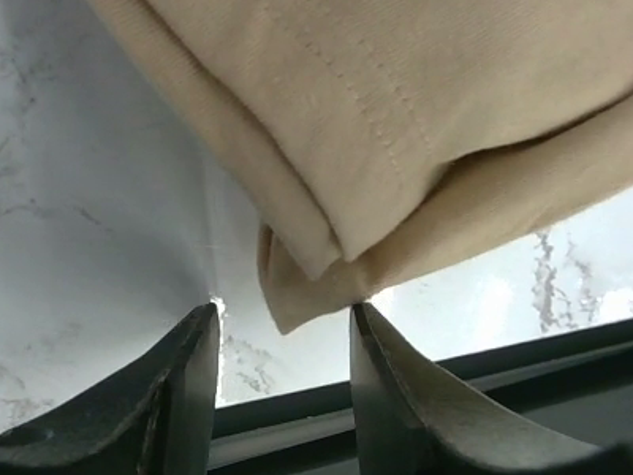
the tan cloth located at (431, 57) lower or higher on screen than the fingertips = higher
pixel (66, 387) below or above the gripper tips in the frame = below
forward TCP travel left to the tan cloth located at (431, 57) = 2 cm
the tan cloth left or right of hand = right
